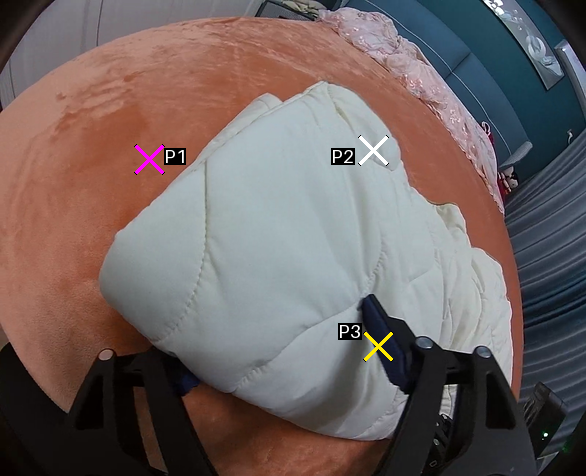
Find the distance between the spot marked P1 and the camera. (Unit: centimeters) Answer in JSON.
{"result_cm": 14.7}

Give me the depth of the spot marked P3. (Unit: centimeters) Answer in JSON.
{"result_cm": 9.0}

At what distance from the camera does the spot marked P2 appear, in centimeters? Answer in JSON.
{"result_cm": 17.6}

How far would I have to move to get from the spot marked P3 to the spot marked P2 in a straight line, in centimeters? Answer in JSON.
{"result_cm": 15.6}

